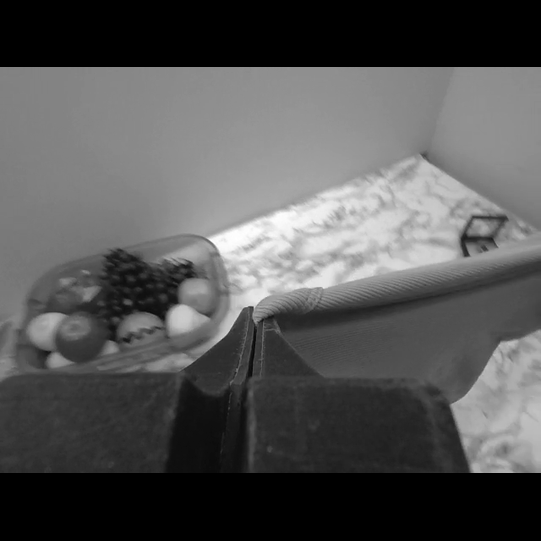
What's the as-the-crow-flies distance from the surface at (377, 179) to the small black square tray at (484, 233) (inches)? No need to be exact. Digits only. 12
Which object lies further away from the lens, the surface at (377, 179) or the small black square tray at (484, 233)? surface at (377, 179)
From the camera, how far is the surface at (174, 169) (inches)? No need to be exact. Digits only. 25
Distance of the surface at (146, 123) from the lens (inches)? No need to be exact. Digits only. 22
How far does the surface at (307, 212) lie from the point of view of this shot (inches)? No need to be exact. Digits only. 33
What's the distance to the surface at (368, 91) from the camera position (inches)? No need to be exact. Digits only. 29
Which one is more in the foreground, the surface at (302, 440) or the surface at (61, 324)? surface at (302, 440)
